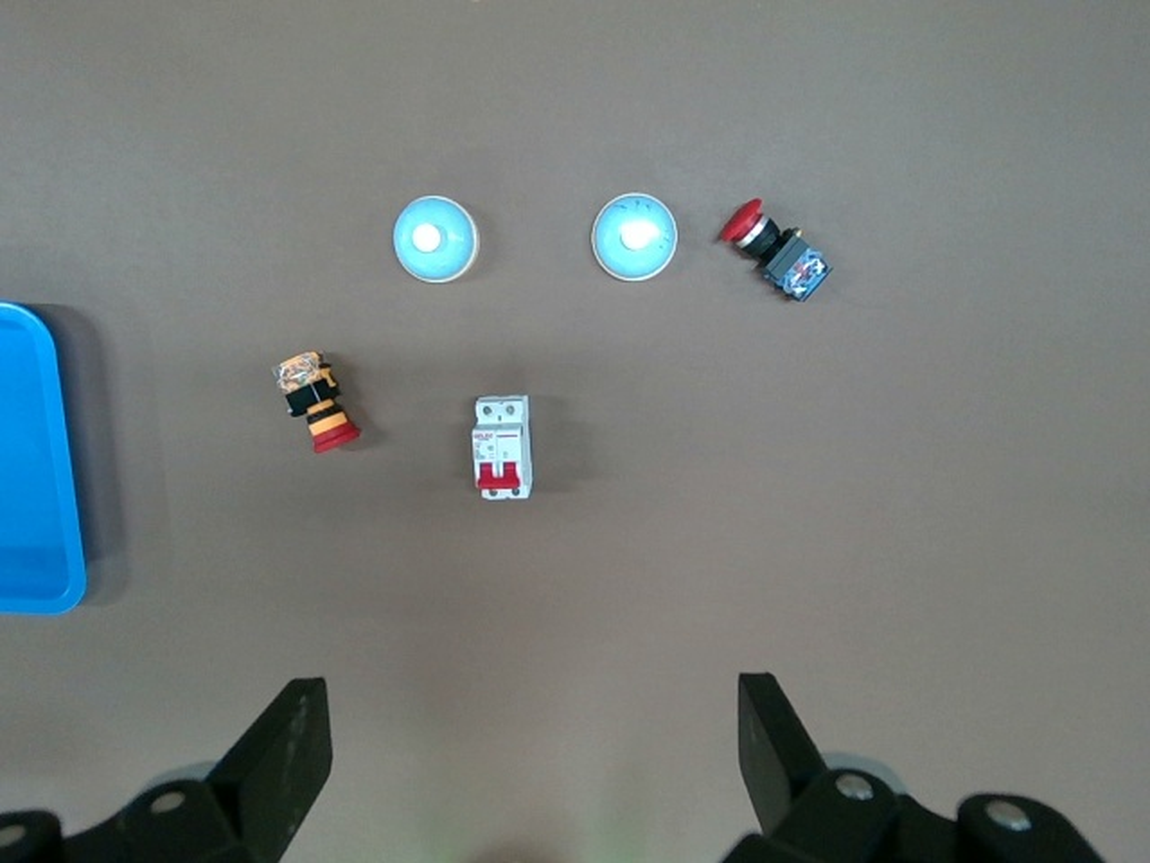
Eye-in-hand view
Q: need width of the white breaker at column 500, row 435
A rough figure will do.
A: Approx. 4 cm
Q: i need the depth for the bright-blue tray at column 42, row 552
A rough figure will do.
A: Approx. 60 cm
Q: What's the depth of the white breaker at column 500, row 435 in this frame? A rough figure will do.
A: Approx. 51 cm
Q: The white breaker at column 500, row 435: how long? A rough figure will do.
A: Approx. 8 cm
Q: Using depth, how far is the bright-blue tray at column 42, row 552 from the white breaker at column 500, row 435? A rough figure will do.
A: Approx. 44 cm
